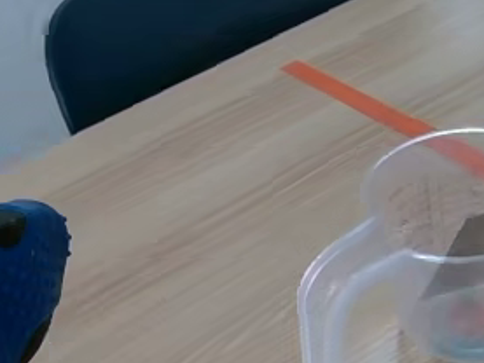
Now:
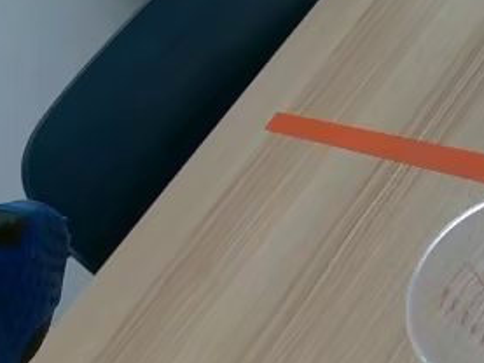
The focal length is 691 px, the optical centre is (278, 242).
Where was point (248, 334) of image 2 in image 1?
[204, 211]
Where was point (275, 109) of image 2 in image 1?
[295, 57]
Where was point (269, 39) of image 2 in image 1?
[311, 8]
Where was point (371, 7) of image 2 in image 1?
[410, 11]
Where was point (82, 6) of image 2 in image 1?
out of view
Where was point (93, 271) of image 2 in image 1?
[75, 136]
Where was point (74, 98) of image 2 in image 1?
out of view
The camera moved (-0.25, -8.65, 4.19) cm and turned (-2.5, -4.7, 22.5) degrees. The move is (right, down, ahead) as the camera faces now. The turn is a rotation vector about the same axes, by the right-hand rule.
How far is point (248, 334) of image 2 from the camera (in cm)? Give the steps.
Match in image 1: (204, 211)
Lens distortion: small
Without the rotation = (204, 211) rotated by (2.5, 4.7, -22.5) degrees = (247, 201)
Disparity in y = 201 - 334 = -133 px
Pixels from centre = 201 - 242 = -41 px
Depth = (focal length · move down - pixels from centre · move ahead) / disparity = (691 · (-8.65) - (-41) · 4.19) / (-133) = (-5977.15 - (-171.79)) / (-133) = -5805.36 / (-133) = 43.6 cm
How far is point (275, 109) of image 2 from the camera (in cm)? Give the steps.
Match in image 1: (295, 57)
Lens distortion: small
Without the rotation = (295, 57) rotated by (2.5, 4.7, -22.5) degrees = (272, 21)
Disparity in y = 21 - 109 = -88 px
Pixels from centre = 21 - 242 = -221 px
Depth = (focal length · move down - pixels from centre · move ahead) / disparity = (691 · (-8.65) - (-221) · 4.19) / (-88) = (-5977.15 - (-925.99)) / (-88) = -5051.16 / (-88) = 57.4 cm
